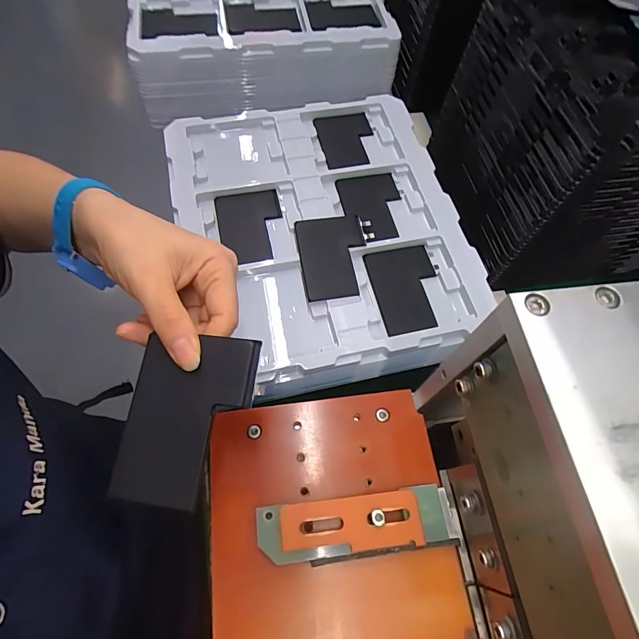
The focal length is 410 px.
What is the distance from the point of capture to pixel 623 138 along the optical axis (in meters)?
0.286

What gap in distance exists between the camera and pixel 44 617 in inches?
8.27

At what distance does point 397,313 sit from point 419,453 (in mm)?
202

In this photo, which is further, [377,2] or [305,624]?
[377,2]

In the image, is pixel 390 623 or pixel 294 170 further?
pixel 294 170

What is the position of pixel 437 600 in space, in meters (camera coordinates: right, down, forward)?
(0.065, 0.155, 0.225)

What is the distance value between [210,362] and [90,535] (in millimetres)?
129

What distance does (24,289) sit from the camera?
64.7 centimetres

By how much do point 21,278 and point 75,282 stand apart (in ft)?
0.250

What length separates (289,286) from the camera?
38.5 centimetres

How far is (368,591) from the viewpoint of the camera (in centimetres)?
22.5

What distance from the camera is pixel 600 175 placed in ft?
1.015

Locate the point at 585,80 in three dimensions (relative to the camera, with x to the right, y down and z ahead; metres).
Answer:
(0.212, -0.190, 0.324)

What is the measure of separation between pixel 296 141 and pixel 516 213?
0.244 m

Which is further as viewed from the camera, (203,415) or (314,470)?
(314,470)

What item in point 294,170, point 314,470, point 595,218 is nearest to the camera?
point 314,470

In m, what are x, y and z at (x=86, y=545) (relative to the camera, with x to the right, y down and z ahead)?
(-0.135, 0.131, 0.235)

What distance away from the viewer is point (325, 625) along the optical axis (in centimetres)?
21.7

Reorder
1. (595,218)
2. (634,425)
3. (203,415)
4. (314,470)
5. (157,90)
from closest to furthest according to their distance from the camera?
(634,425), (203,415), (314,470), (595,218), (157,90)

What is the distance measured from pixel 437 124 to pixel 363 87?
0.121 m

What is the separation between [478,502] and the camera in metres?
0.216

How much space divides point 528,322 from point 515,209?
10.76 inches

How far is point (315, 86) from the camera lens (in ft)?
1.769
